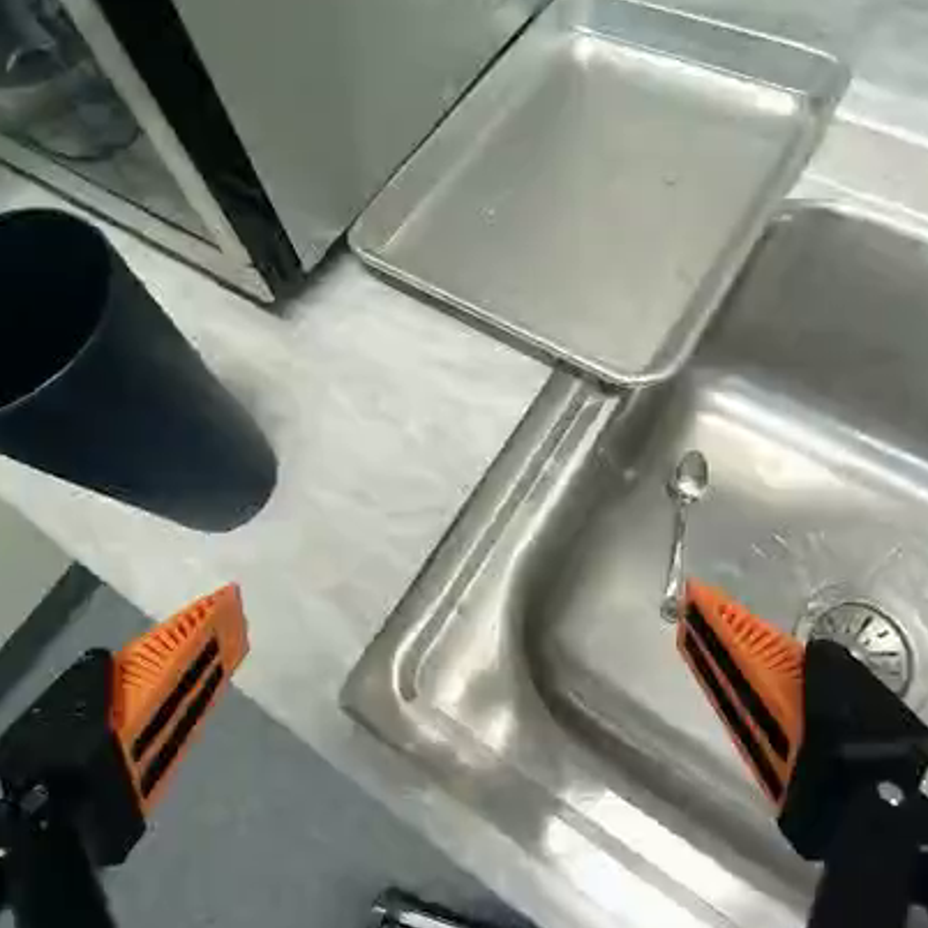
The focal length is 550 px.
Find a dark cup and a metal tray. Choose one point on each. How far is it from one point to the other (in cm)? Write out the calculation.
Dark cup: pixel (24, 342), depth ≈ 23.3 cm
Metal tray: pixel (582, 206), depth ≈ 37.4 cm
Offset in the image plane ≈ 30.0 cm
Depth offset = 37.4 - 23.3 = 14.1 cm
Total distance = sqrt(offset in the image plane^2 + depth offset^2) = sqrt(30.0^2 + 14.1^2) = 33.1 cm
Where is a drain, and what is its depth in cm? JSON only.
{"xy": [859, 626], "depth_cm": 46.1}
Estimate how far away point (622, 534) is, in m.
0.494
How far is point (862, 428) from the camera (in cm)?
46.8
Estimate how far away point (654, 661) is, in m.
0.458
